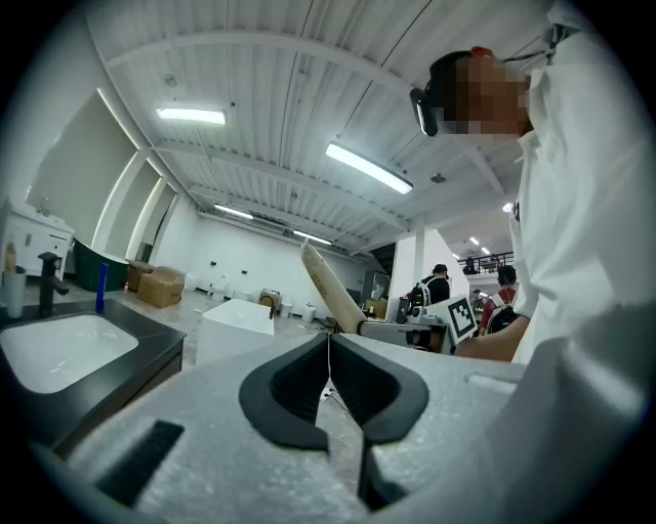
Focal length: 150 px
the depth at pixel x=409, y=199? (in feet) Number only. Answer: 8.2
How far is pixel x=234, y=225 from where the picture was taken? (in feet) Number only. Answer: 15.8
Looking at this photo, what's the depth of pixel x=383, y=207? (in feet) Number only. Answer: 9.7
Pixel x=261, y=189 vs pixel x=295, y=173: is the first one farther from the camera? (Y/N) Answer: Y
